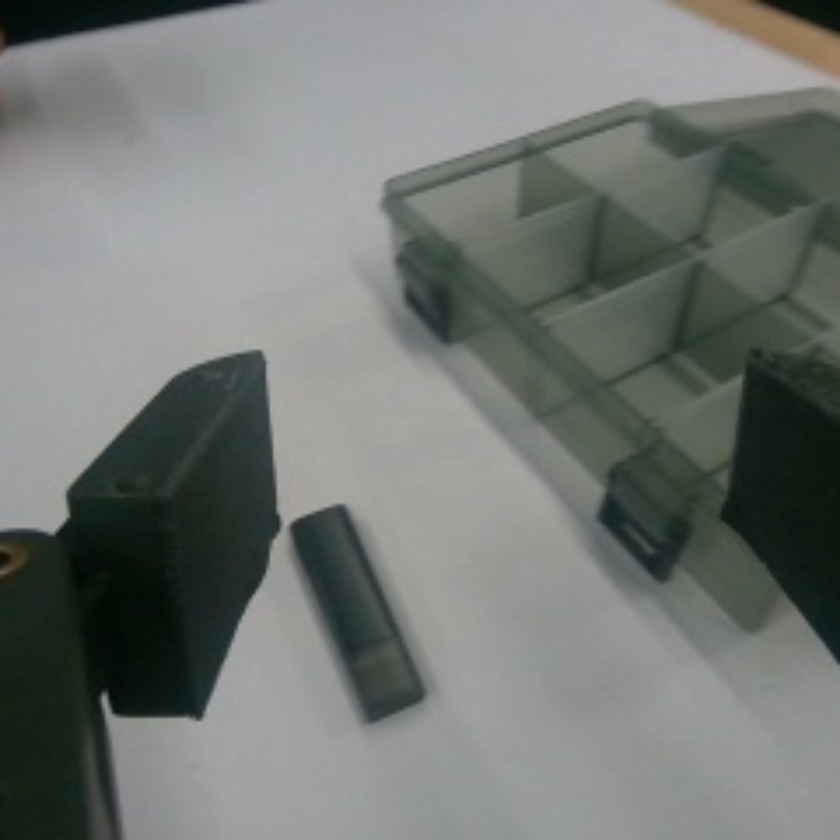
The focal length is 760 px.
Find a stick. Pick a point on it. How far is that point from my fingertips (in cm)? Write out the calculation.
Where the fingertips would meet: at (510, 464), depth ≈ 11.2 cm
Stick: at (358, 610), depth ≈ 19.9 cm
Ahead = object depth − fingertip depth = 19.9 − 11.2 = 8.7 cm
Right of the fingertips ≈ -3.3 cm
Down from the fingertips ≈ 4.4 cm
Distance = √(ahead² + right² + down²) = √(8.7² + (-3.3)² + 4.4²) = 10.3 cm
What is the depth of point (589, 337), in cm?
24.2
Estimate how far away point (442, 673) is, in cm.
19.7
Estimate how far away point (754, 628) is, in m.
0.199
